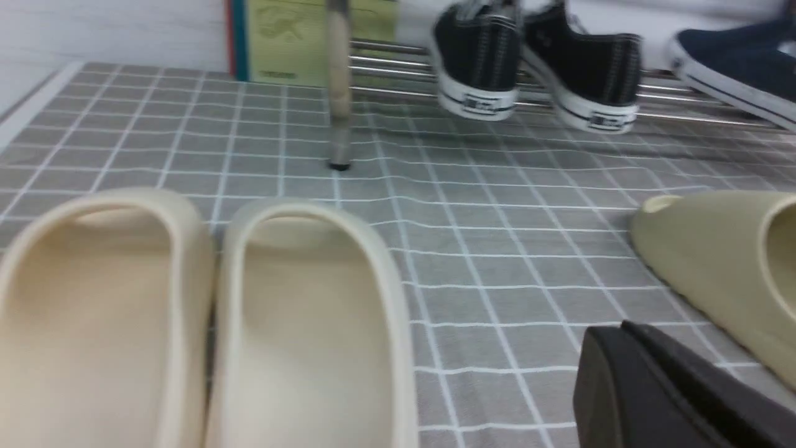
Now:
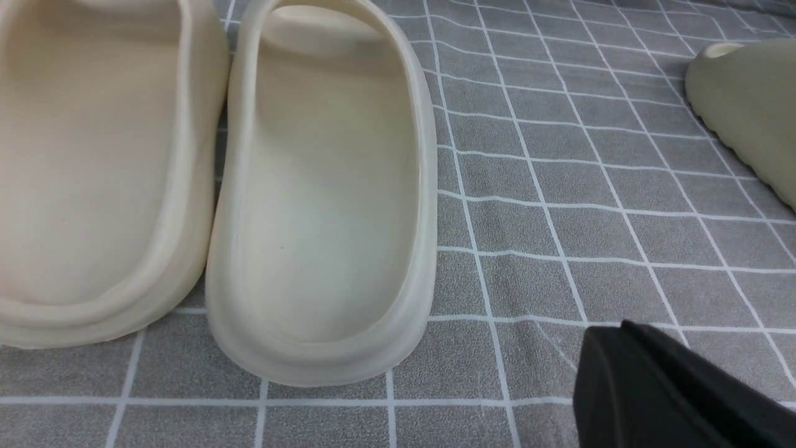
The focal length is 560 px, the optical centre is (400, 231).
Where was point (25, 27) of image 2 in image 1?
[31, 258]
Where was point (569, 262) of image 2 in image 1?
[548, 430]
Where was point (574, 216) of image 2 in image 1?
[546, 380]
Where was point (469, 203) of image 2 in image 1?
[446, 376]
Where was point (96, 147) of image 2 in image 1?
[93, 362]
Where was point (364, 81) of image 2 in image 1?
[340, 273]
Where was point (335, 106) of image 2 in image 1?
[314, 297]
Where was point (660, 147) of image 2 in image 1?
[618, 300]
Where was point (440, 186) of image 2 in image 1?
[417, 363]
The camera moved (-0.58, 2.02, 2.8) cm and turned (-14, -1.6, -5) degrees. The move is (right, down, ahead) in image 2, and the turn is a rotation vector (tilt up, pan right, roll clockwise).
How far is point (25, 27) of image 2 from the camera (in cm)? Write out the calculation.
In image 1: (31, 258)
Lens distortion: small
With the camera's turn undone = (31, 258) rotated by (14, 1.6, 5) degrees = (49, 88)
Parallax in y = 88 - 27 = 61 px
Pixels from centre = 88 - 231 = -143 px
Depth = (focal length * move down - pixels from centre * move ahead) / parallax = (560 * 2.02 - (-143) * 2.8) / 61 = (1131.2 - (-400.4)) / 61 = 1531.6 / 61 = 25.1 cm
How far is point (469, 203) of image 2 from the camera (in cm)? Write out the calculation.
In image 1: (446, 376)
Lens distortion: small
With the camera's turn undone = (446, 376) rotated by (14, 1.6, 5) degrees = (454, 240)
Parallax in y = 240 - 203 = 37 px
Pixels from centre = 240 - 231 = 9 px
Depth = (focal length * move down - pixels from centre * move ahead) / parallax = (560 * 2.02 - 9 * 2.8) / 37 = (1131.2 - 25.2) / 37 = 1106 / 37 = 29.9 cm
